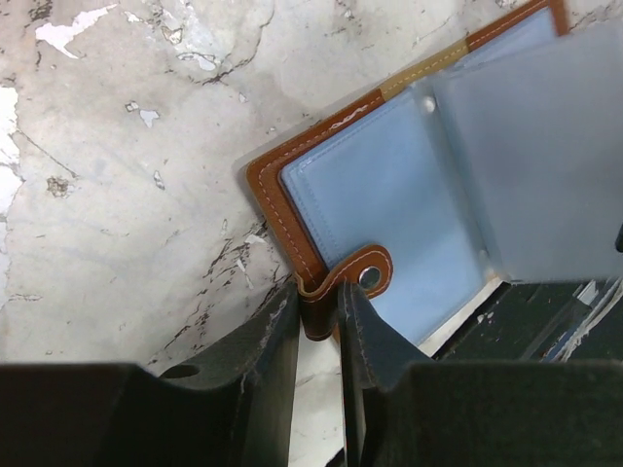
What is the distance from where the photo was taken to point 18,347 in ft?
0.40

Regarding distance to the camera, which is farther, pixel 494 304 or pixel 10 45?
pixel 494 304

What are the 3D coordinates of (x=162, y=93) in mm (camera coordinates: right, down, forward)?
(-43, -40, 125)

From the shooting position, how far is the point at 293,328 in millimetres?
127

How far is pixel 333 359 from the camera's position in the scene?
0.17m

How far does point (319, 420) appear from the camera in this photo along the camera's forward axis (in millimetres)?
171

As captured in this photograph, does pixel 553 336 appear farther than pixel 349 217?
Yes

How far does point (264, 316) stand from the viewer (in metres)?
0.11

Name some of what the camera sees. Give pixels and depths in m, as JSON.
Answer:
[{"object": "frosted leaf", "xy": [548, 156], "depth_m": 0.143}]

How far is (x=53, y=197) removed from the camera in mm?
119

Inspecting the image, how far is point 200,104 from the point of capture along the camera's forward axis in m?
0.13

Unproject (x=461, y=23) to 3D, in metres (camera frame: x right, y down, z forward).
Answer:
(0.060, -0.083, 0.163)

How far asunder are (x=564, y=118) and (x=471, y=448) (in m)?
0.14

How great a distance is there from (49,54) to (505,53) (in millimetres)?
160

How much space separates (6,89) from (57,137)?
1.5cm

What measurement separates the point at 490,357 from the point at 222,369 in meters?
0.18

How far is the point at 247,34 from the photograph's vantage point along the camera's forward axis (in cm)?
13.1

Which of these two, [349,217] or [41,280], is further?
[349,217]
